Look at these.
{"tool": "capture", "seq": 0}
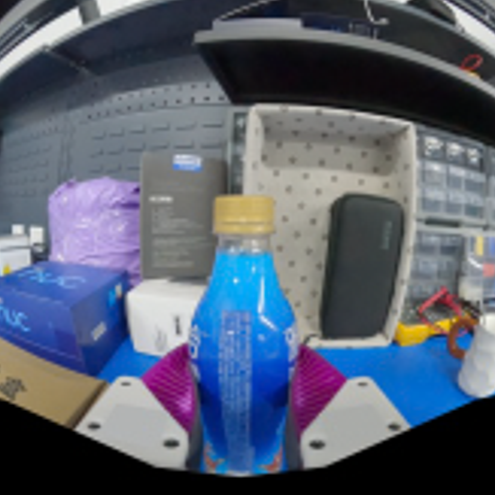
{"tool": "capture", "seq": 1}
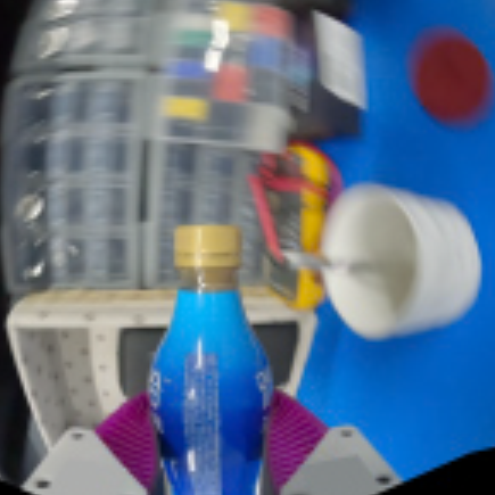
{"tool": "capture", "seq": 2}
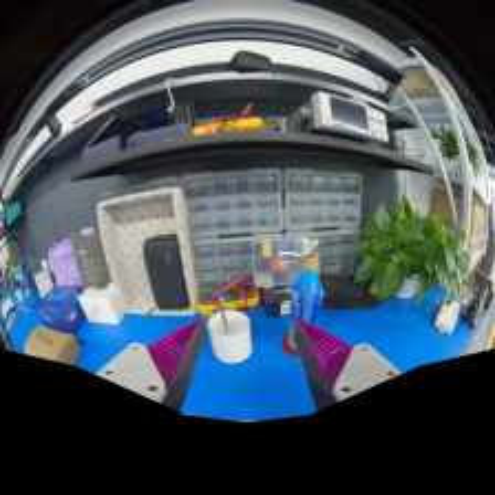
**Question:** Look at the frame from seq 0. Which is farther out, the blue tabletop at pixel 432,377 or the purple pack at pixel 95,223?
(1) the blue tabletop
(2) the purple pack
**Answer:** 2

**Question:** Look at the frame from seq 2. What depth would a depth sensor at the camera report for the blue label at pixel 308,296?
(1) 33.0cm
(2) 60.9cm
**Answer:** 1

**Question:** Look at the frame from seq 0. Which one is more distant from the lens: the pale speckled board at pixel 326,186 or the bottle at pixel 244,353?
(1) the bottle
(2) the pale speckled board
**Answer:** 2

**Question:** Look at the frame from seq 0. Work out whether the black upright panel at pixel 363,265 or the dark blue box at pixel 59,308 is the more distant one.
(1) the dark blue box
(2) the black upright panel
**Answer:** 2

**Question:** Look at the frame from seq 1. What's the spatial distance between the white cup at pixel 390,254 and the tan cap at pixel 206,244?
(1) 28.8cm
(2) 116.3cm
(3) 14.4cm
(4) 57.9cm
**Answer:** 3

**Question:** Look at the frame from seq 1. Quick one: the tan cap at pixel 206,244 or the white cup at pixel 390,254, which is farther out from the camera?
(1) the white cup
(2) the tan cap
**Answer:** 1

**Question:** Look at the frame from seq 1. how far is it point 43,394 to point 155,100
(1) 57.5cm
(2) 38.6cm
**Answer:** 2

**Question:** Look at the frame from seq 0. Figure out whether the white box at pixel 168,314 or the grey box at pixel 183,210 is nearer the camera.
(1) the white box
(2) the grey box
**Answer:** 1

